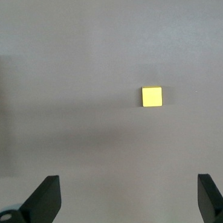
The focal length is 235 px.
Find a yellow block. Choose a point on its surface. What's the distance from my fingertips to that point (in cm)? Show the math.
Where the fingertips would meet: at (129, 179), depth: about 16.4 cm
Yellow block: at (152, 96), depth: about 62.2 cm
Forward = object depth - fingertip depth = 62.2 - 16.4 = 45.8 cm
Right of the fingertips: about 3.0 cm
Down from the fingertips: about -5.3 cm
Straight-line distance = sqrt(forward^2 + right^2 + down^2) = sqrt(45.8^2 + 3.0^2 + (-5.3)^2) = 46.2 cm
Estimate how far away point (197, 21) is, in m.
0.641
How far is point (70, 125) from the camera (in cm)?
67.6
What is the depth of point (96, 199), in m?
0.708
